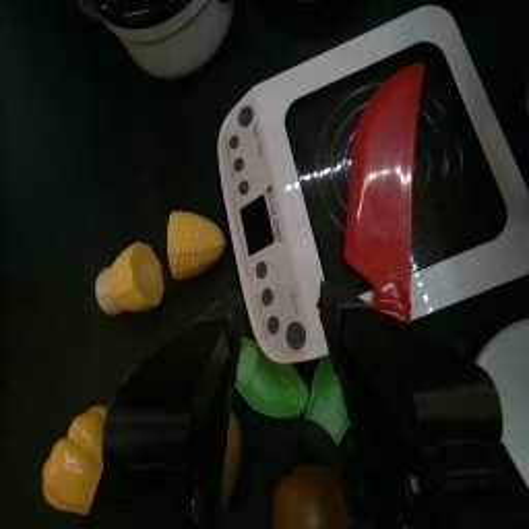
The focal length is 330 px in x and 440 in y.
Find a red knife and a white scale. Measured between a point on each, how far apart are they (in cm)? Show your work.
Red knife: at (389, 176), depth ~ 19.1 cm
White scale: at (344, 197), depth ~ 20.8 cm
Difference across the image ~ 2.4 cm
Depth difference = 20.8 - 19.1 = 1.7 cm
Straight-line distance = sqrt(difference across the image**2 + depth difference**2) = sqrt(2.4**2 + 1.7**2) = 2.9 cm
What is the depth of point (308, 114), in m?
0.23
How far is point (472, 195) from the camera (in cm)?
19.1
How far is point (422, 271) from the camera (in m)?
0.19
